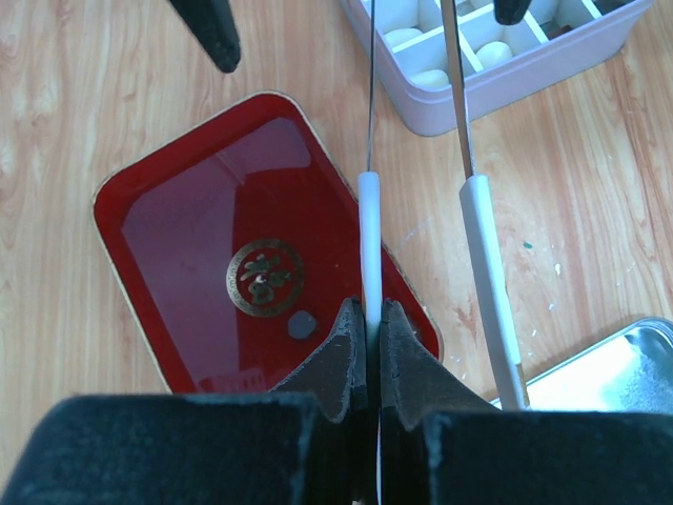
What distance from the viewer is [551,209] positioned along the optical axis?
0.304 m

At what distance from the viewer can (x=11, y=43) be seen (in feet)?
1.349

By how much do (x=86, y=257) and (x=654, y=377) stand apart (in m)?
0.400

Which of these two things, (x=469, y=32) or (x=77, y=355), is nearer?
(x=469, y=32)

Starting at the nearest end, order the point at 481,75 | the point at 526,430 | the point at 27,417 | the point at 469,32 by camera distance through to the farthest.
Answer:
the point at 526,430 → the point at 481,75 → the point at 469,32 → the point at 27,417

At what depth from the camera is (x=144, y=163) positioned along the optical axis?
0.345 metres

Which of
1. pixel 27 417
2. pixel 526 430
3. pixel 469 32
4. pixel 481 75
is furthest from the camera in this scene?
pixel 27 417

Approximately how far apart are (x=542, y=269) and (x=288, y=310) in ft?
0.573

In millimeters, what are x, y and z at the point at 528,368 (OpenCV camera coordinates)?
(125, 75, 283)

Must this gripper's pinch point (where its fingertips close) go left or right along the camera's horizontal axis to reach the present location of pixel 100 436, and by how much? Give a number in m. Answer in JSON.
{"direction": "left", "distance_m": 0.030}

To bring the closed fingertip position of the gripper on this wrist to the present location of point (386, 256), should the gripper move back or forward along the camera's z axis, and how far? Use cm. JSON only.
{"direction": "forward", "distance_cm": 15.7}

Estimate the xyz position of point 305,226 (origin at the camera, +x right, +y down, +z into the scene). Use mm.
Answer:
(-21, -18, 328)

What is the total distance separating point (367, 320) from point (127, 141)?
321 millimetres

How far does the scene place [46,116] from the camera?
388 millimetres

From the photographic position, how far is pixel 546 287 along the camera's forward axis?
29.3cm

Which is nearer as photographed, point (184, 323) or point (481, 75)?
point (481, 75)

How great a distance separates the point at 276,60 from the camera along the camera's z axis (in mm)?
368

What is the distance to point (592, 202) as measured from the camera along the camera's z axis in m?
0.301

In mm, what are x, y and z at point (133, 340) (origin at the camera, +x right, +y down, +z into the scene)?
(-141, 62, 331)

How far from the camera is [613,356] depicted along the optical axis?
0.274m

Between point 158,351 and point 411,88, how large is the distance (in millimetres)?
240

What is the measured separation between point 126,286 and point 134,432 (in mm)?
319

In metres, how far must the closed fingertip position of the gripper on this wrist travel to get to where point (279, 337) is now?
0.175

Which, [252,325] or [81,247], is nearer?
[252,325]

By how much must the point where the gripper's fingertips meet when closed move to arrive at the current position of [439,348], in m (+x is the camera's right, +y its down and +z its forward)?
(0.053, 0.043, 0.137)

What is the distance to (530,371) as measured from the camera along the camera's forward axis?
0.282 metres

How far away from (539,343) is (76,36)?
0.442 meters
